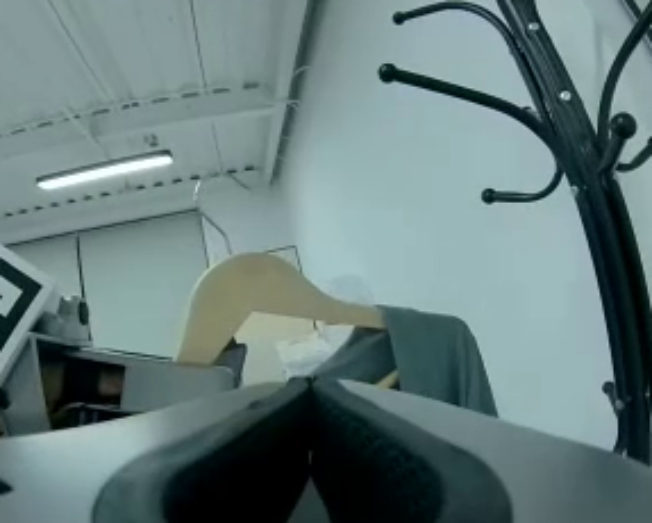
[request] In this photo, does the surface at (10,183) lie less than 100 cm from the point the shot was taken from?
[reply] No.
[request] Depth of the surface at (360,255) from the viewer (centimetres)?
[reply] Approx. 196.4 cm.
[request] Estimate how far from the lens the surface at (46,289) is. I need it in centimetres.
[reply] Approx. 15.3 cm.
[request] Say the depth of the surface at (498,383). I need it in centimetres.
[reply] Approx. 97.2 cm.
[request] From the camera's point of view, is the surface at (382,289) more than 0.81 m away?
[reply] Yes.
